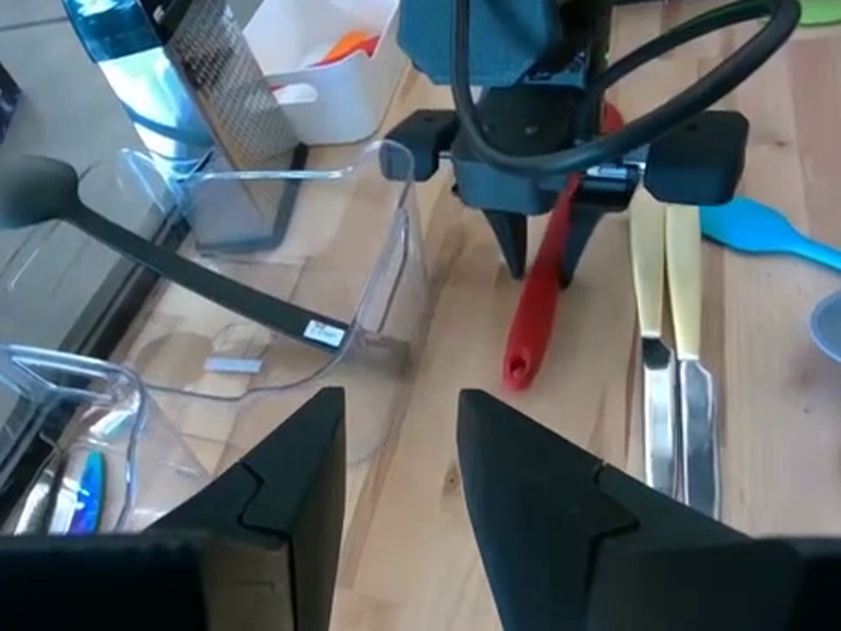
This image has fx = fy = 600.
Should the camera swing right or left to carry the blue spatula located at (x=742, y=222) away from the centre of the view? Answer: Left.
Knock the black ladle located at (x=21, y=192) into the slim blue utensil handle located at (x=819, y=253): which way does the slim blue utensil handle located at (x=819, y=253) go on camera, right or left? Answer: Right.
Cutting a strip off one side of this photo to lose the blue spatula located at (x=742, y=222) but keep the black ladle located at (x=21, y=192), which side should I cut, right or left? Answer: Right.
